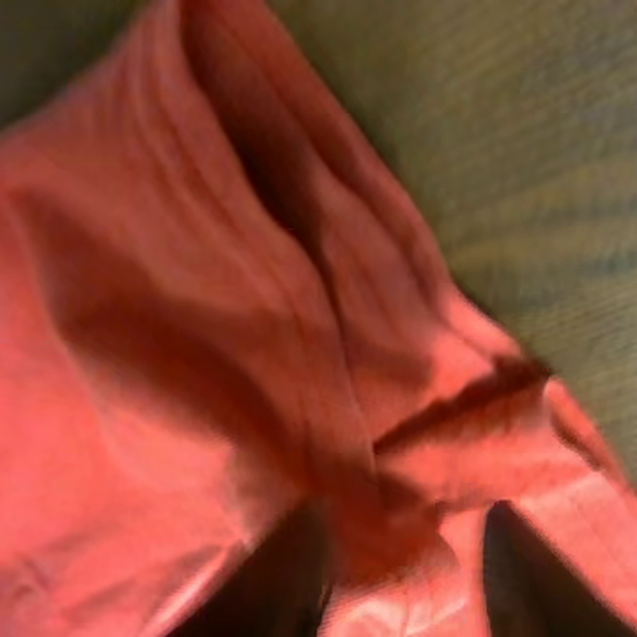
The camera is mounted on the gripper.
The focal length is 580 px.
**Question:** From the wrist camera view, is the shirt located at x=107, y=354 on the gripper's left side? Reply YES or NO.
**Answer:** YES

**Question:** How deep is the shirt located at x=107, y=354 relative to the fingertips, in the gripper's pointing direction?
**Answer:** 4.5 centimetres

